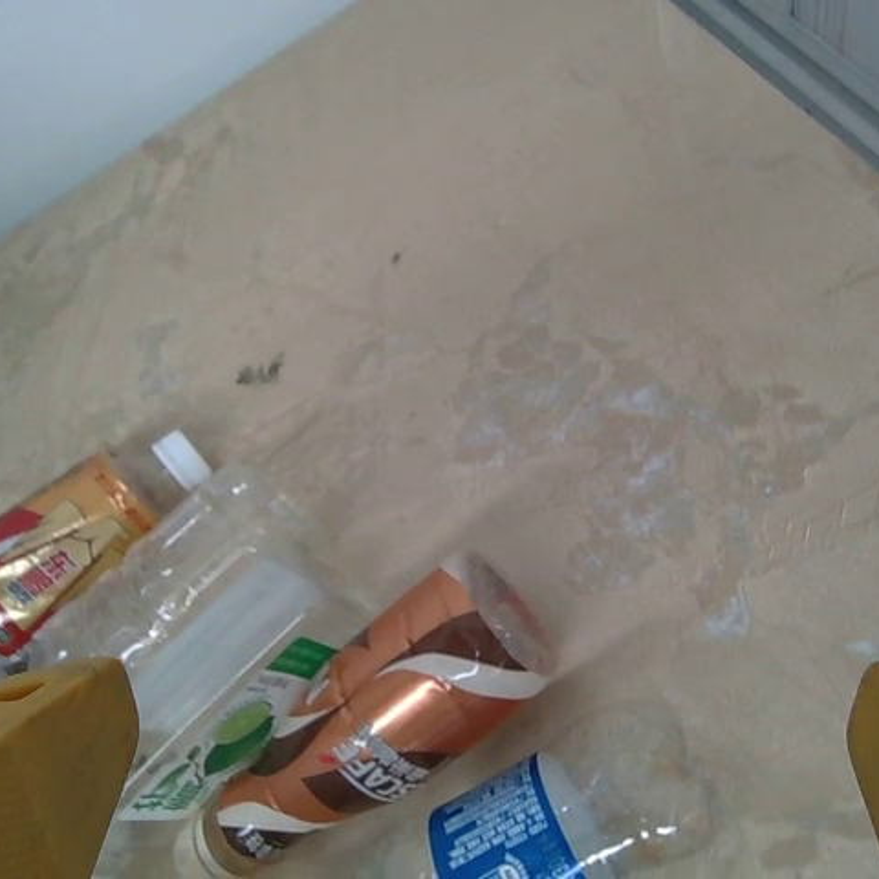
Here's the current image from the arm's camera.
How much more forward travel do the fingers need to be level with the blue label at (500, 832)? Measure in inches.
2.9
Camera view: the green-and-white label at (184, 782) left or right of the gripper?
left
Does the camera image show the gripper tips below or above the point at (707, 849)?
Above
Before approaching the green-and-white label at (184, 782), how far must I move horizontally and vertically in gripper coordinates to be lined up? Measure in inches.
left 4.6, down 6.7
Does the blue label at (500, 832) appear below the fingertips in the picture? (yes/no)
Yes
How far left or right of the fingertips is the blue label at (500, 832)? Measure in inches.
right 0.1
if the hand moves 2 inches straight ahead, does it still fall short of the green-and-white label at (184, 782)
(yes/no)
Yes
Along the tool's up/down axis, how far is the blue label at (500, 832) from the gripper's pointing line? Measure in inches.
down 5.3
